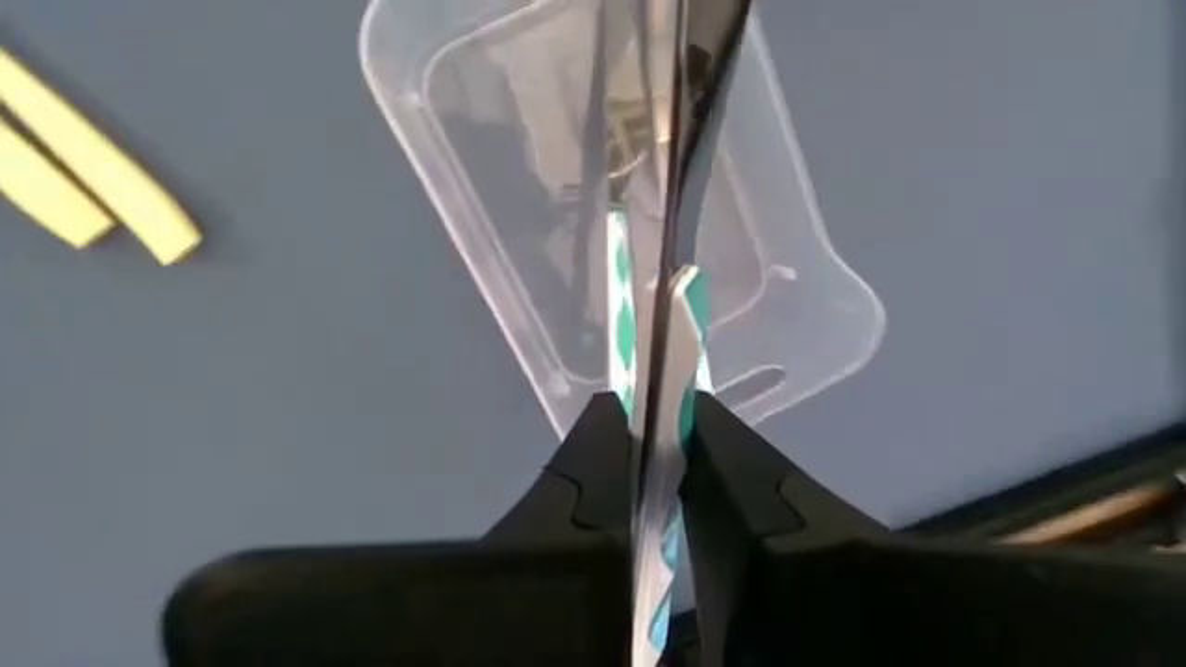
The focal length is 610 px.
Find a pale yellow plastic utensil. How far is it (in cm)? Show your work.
Location: (121, 184)
Edges: (73, 171), (106, 139)
Size in pixels = √((106 - 73)² + (171 - 139)²) = 46 px
Physical size ≈ 1.8 cm
Distance from the camera = focal length × physical size / size in pixels = 610 × 1.8 / 46 = 23.9 cm
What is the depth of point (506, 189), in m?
0.28
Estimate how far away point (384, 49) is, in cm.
25.5
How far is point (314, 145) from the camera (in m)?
0.26
